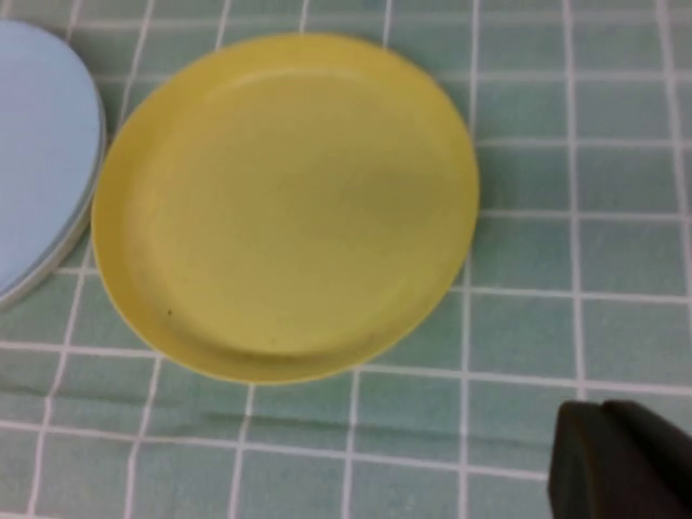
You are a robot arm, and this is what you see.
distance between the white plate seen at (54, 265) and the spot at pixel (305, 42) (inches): 6.9
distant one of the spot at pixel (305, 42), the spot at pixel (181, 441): spot at pixel (305, 42)
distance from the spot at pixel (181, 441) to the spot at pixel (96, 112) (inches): 7.1
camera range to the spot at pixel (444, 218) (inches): 12.5
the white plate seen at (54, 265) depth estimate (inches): 13.1
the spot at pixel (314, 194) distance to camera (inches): 13.1
